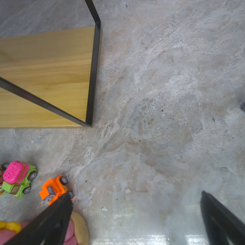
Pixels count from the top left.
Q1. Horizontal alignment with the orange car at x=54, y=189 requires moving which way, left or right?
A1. left

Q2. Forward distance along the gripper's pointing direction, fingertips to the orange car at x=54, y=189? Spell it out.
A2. eight centimetres

